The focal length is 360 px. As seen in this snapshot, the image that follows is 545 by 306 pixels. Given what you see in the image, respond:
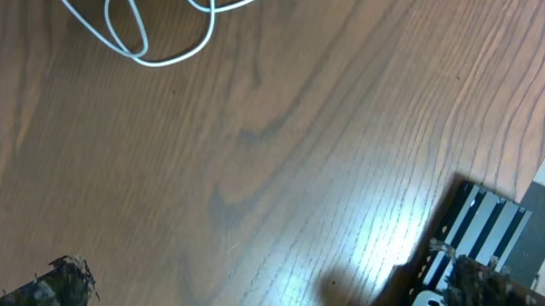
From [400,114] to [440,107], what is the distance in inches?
1.45

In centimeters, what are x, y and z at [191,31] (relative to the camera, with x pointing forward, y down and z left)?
(32.3, -10.8, 7.3)

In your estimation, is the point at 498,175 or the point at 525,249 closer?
the point at 498,175

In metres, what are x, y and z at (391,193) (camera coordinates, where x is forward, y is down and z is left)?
(0.339, 0.037, -0.110)

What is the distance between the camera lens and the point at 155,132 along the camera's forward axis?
1.077 feet

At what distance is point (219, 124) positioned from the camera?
1.081ft

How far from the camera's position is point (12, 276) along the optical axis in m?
0.34

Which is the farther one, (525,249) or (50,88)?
(525,249)

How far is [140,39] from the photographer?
12.66 inches

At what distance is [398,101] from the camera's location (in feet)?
1.09

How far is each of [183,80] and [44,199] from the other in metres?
0.17

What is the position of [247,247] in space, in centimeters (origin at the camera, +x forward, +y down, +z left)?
(33.9, 9.0, 2.3)

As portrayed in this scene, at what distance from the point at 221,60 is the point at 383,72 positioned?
14.6 cm

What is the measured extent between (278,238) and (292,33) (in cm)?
18.8

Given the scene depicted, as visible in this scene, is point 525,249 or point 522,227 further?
point 525,249

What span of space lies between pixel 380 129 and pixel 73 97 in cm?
28.2

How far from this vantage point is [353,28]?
32.7cm

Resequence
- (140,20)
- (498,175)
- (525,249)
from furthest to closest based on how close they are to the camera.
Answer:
(525,249)
(498,175)
(140,20)

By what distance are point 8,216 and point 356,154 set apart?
33.3cm

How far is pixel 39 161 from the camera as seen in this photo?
1.074ft

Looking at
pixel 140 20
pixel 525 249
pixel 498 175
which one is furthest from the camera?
pixel 525 249

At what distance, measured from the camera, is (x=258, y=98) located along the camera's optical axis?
1.079 ft

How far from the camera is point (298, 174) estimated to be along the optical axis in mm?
335
